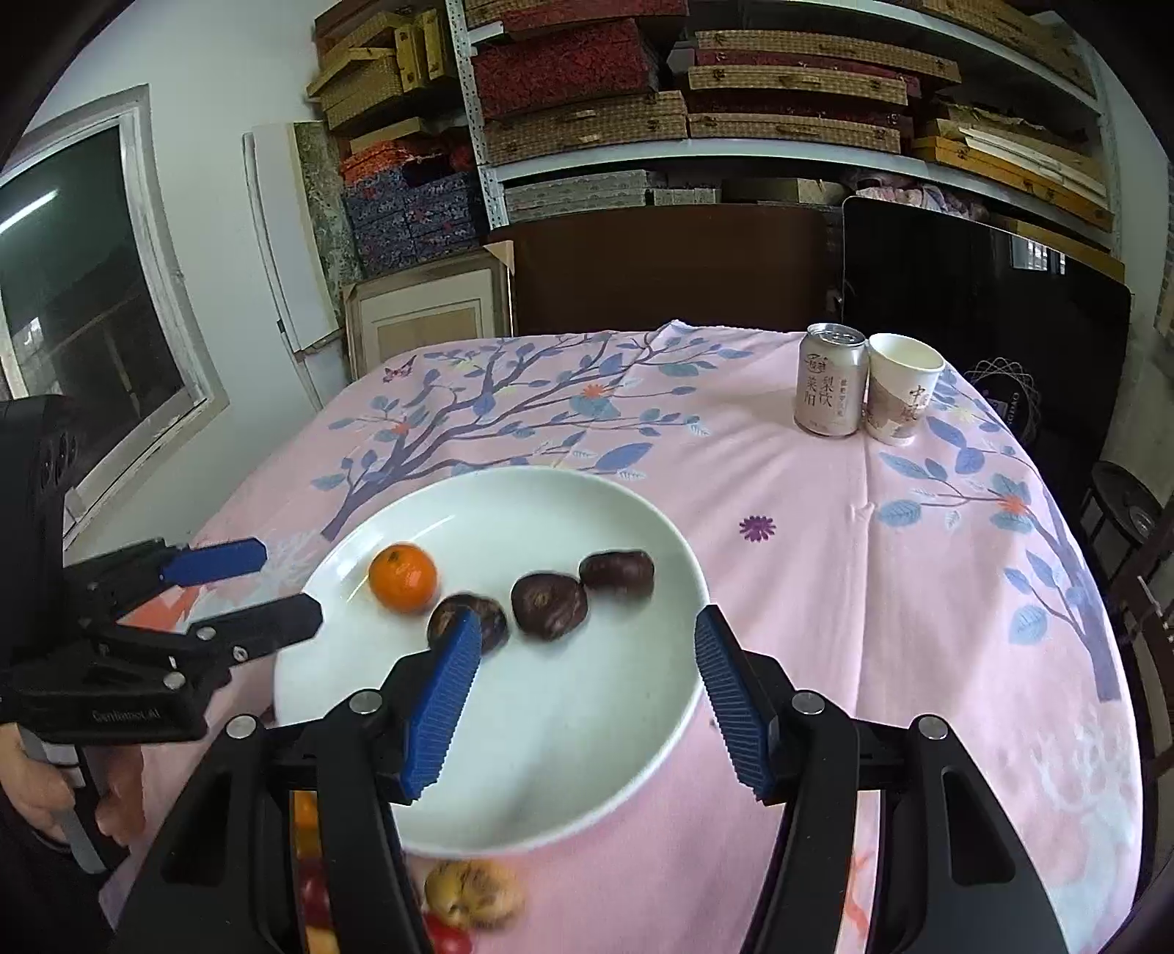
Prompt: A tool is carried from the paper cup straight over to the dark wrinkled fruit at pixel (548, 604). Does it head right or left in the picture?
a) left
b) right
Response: a)

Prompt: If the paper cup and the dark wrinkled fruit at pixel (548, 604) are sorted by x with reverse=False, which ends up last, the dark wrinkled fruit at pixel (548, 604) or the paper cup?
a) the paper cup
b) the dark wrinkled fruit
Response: a)

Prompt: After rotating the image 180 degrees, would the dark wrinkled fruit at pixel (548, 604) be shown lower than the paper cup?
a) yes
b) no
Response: b)

